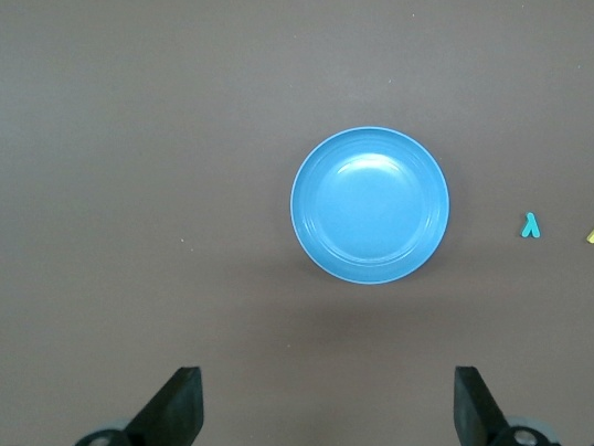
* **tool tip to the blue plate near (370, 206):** 395 millimeters
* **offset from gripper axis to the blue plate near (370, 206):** 27 millimeters to the right; 38 millimeters up
